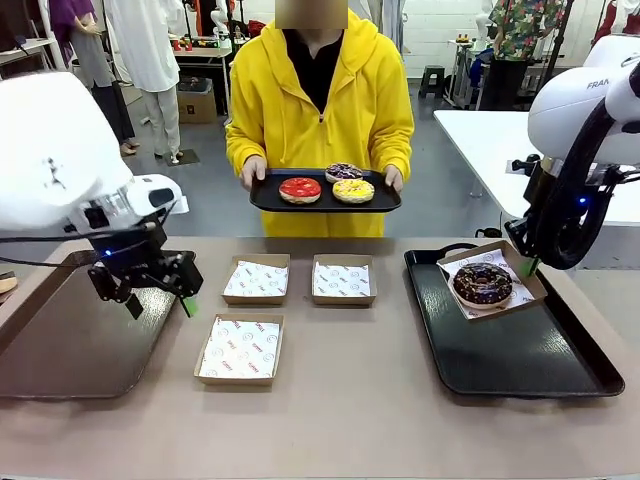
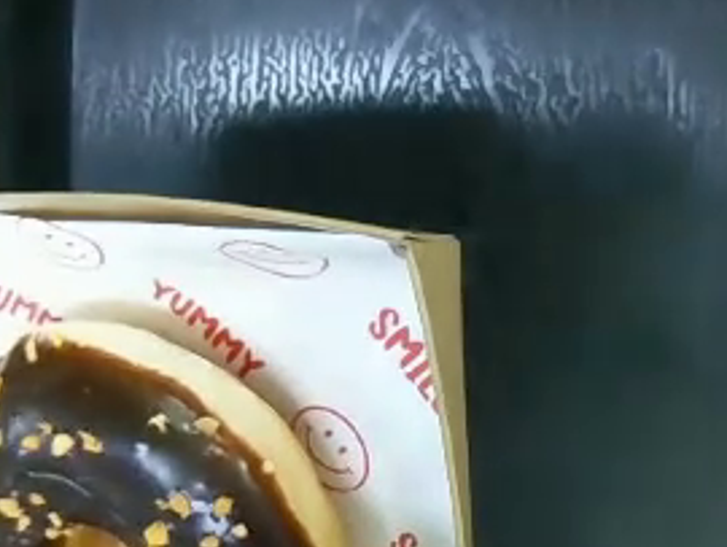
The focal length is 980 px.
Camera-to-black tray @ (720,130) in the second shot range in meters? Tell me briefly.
Looks like 0.256 meters.

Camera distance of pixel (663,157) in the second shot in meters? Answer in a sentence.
I'd estimate 0.261 meters.

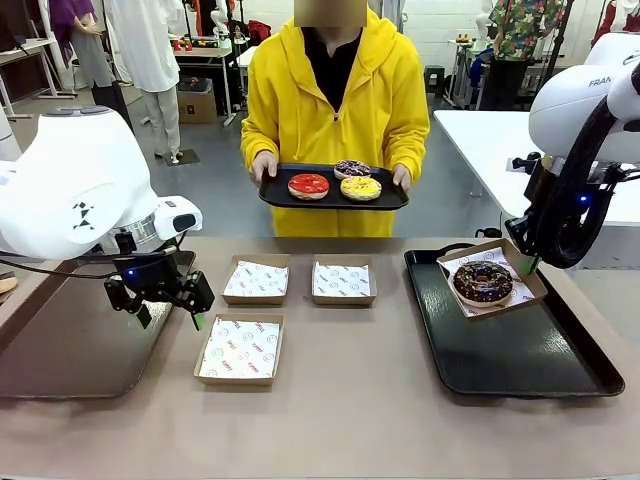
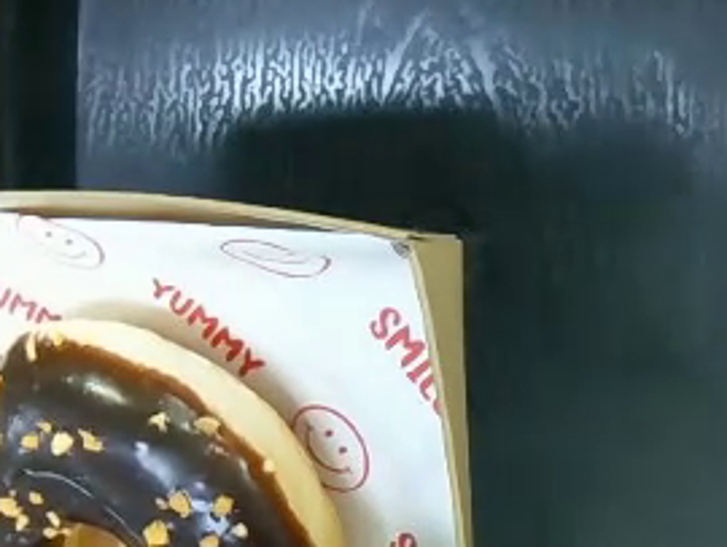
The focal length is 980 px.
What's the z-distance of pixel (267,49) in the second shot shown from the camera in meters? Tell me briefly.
Around 0.273 meters.

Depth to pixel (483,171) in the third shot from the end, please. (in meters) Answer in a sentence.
Its depth is about 0.270 meters.

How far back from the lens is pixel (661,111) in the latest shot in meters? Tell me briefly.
Estimated at 0.261 meters.

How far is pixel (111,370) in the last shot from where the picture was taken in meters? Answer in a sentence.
That's 0.144 meters.

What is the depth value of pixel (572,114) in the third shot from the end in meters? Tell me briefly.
0.262 meters.

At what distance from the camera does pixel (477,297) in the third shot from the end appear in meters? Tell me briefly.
Approximately 0.279 meters.

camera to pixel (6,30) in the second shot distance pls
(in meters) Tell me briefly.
Around 0.266 meters.

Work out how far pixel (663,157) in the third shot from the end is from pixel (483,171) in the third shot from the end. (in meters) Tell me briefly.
Somewhere around 0.050 meters.

